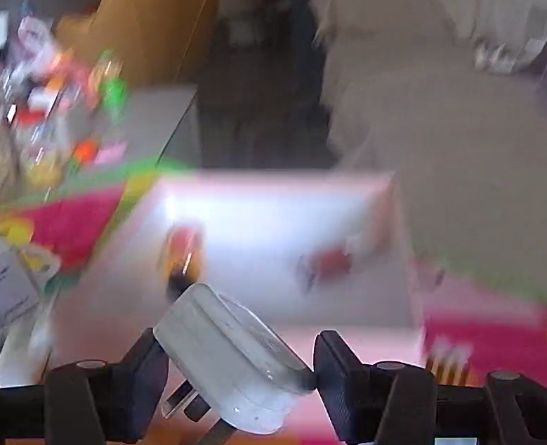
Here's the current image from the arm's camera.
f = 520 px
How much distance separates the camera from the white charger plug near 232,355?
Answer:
Estimated at 12.1 cm.
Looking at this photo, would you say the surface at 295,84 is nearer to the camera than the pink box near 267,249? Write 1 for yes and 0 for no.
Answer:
0
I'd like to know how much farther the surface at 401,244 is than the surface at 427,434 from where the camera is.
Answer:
Close to 26.2 cm.
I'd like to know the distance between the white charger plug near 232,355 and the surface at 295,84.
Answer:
The distance is about 233.1 cm.
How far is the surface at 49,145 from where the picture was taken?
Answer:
About 93.5 cm.
